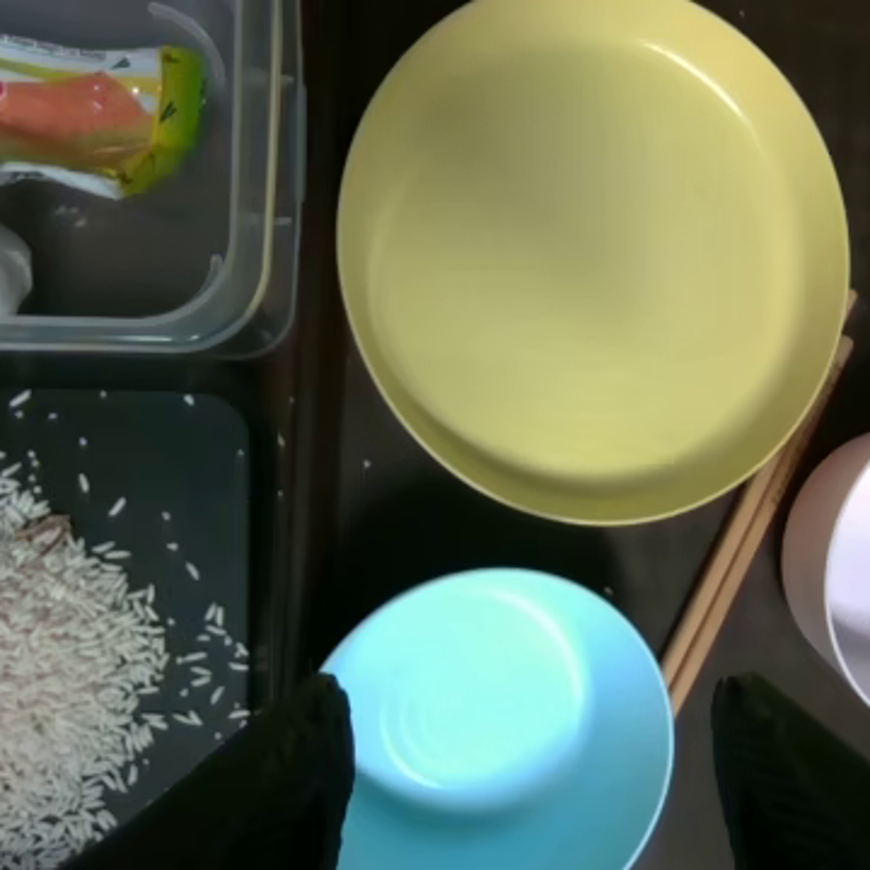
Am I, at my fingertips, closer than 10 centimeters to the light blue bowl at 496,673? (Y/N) N
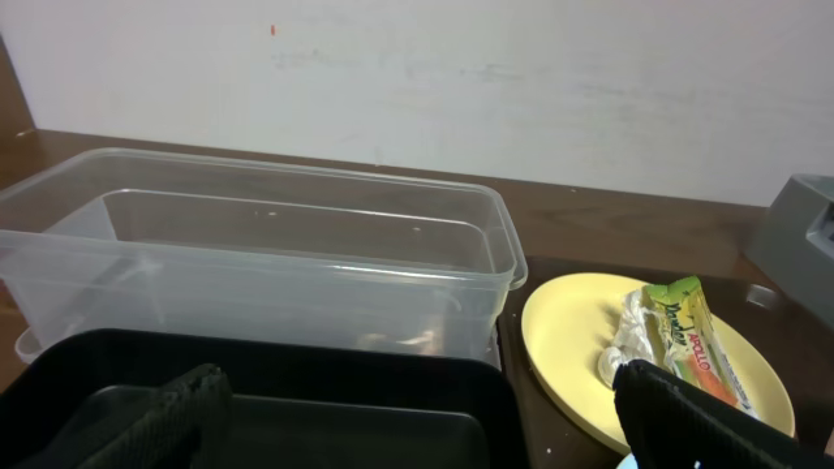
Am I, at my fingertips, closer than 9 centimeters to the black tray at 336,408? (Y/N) N
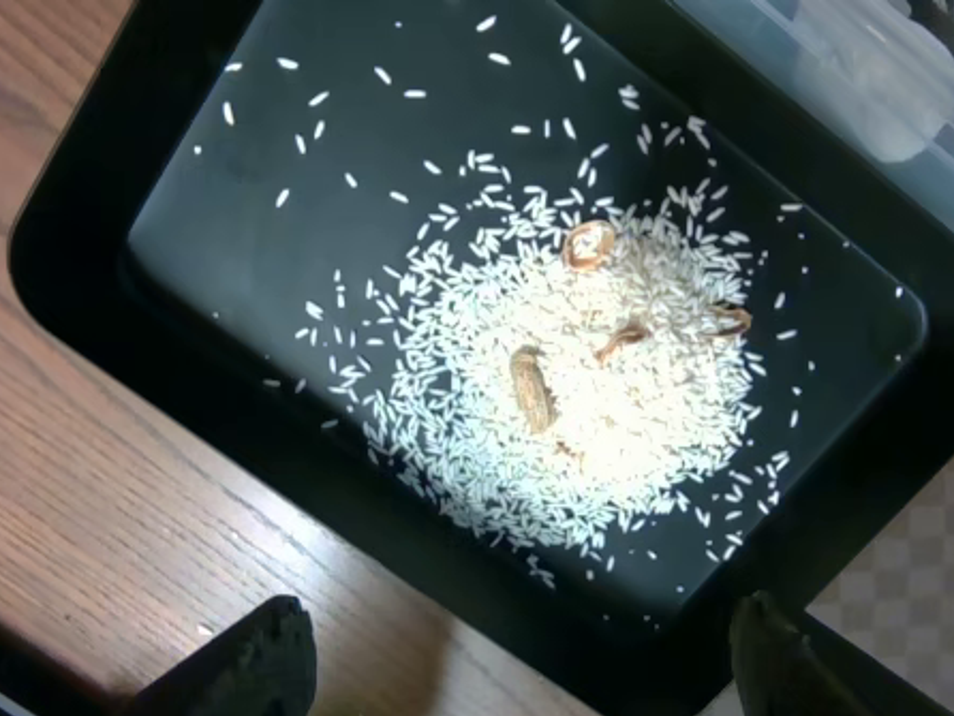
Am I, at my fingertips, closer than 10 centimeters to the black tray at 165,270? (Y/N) N
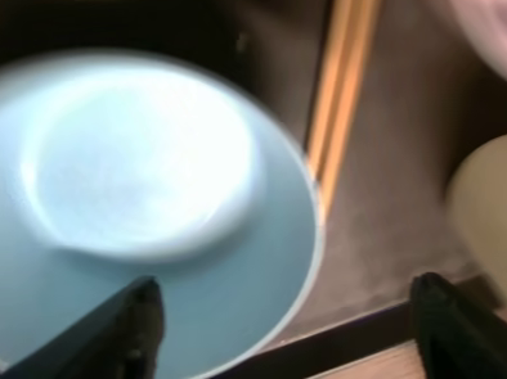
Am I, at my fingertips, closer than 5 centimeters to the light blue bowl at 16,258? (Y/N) N
